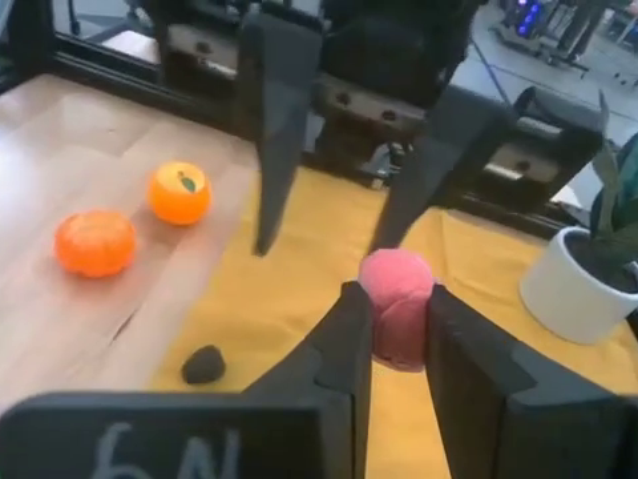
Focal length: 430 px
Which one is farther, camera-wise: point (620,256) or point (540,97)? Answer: point (620,256)
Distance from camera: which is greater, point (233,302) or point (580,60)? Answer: point (580,60)
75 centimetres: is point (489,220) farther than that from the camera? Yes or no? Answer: no
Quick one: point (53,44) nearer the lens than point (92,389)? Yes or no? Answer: no
